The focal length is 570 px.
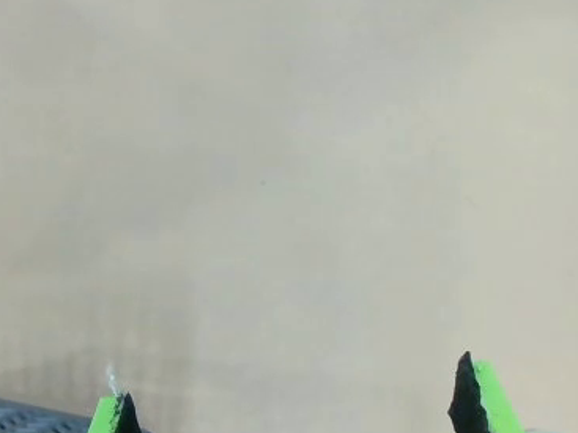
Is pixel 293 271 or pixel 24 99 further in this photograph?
pixel 24 99

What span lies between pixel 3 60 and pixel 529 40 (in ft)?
1.123

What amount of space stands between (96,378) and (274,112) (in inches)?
7.87

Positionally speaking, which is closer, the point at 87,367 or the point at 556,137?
the point at 556,137

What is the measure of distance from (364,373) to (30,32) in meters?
0.310

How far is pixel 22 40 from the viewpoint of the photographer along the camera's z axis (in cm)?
35.1

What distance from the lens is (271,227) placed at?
1.081 feet

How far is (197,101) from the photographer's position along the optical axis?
33.6 cm

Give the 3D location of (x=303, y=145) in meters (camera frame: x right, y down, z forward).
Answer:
(0.009, -0.041, 0.328)

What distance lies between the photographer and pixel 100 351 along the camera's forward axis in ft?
1.114

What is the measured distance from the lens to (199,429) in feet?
1.088

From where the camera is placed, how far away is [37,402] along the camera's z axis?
0.345 meters

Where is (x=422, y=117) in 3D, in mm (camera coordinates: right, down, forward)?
(78, -57, 321)

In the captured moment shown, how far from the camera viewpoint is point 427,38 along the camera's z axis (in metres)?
0.322

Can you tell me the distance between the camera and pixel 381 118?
0.324 meters

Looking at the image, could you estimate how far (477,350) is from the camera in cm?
31.5

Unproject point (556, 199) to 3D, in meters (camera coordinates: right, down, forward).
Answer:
(0.158, -0.012, 0.312)

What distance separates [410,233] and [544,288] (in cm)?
8.7

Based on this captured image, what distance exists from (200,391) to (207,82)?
0.187 m

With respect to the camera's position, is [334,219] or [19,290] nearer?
[334,219]

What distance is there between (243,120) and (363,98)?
0.071m
